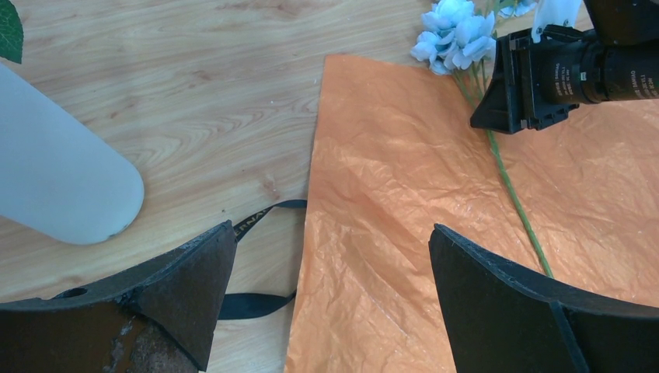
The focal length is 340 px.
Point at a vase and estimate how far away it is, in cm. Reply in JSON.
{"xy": [71, 186], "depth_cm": 26.5}
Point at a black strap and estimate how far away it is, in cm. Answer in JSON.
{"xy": [245, 306], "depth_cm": 32.9}
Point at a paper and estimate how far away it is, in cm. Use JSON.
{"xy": [406, 172], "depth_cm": 40.0}
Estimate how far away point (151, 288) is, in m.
0.079
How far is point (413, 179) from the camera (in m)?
0.398
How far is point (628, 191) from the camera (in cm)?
40.4
